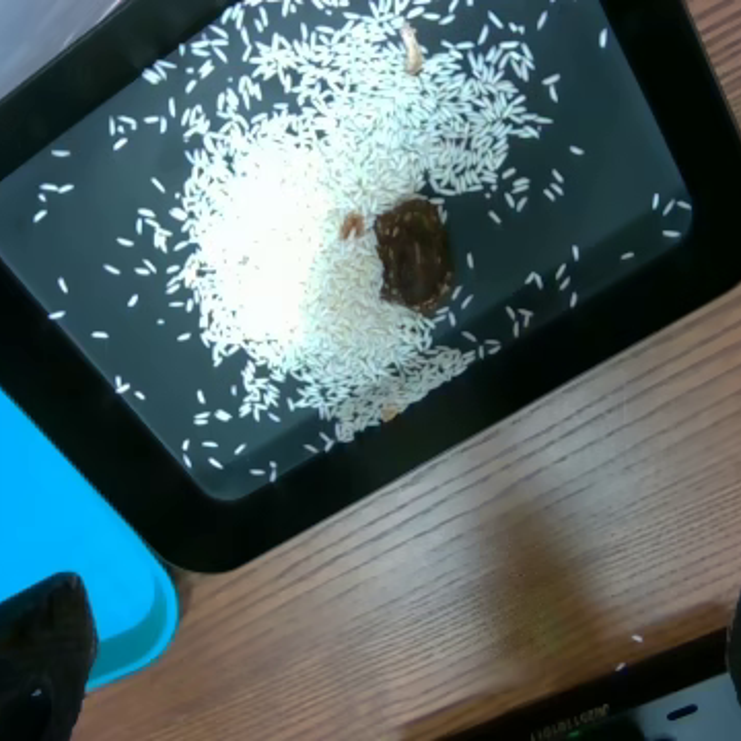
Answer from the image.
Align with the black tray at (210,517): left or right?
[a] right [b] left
[b] left
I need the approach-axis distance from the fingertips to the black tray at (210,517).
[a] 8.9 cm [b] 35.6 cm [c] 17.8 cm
[c] 17.8 cm
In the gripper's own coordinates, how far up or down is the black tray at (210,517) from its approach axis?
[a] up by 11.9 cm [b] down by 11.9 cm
[b] down by 11.9 cm
